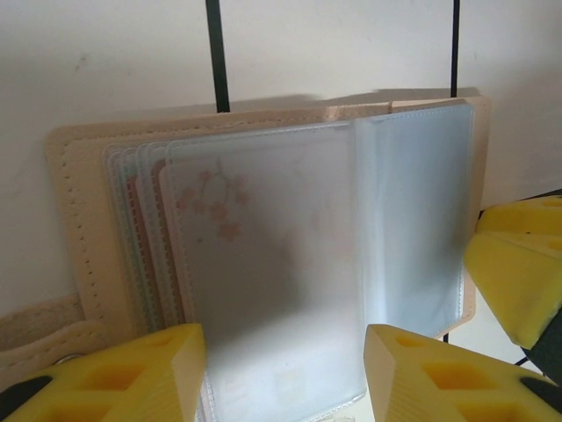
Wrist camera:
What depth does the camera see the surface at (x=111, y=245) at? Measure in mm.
84
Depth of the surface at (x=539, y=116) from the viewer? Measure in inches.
6.8
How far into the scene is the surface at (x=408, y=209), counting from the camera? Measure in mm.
128
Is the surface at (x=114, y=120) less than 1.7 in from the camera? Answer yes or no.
no
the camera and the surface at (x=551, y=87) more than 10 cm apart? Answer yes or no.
yes
